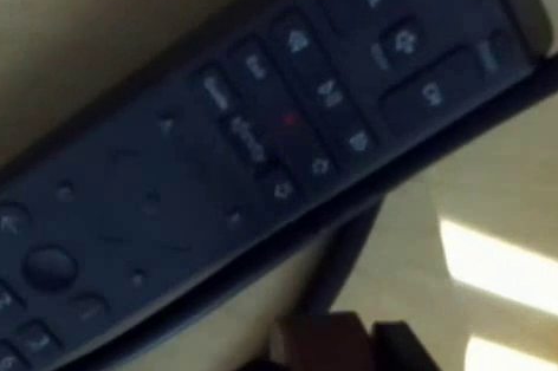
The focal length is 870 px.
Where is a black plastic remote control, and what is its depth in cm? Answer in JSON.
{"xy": [394, 27], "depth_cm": 15.9}
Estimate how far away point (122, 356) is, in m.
0.208
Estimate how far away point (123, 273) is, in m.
0.184
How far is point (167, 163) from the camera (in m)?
0.172
